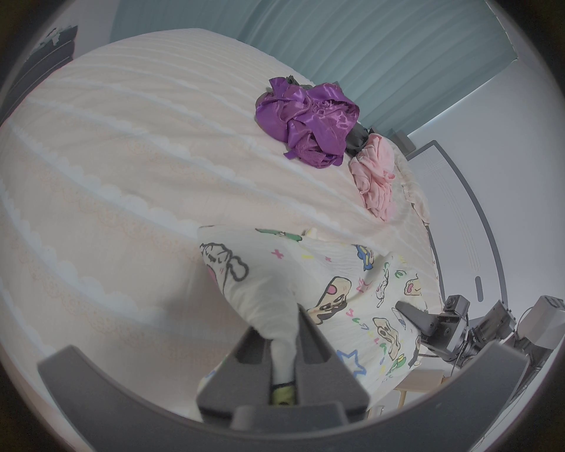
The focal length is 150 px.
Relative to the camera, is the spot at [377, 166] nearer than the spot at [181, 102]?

No

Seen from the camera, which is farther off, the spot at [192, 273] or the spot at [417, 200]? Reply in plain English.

Looks like the spot at [417, 200].

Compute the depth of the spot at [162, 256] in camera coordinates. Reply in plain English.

Close to 0.100 metres.

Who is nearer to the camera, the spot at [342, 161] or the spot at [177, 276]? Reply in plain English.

The spot at [177, 276] is in front.

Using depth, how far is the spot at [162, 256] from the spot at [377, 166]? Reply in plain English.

They're about 0.406 metres apart.

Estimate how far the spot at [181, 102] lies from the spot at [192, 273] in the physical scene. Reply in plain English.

~0.238 metres

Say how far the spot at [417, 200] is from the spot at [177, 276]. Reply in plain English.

It's about 1.118 metres.

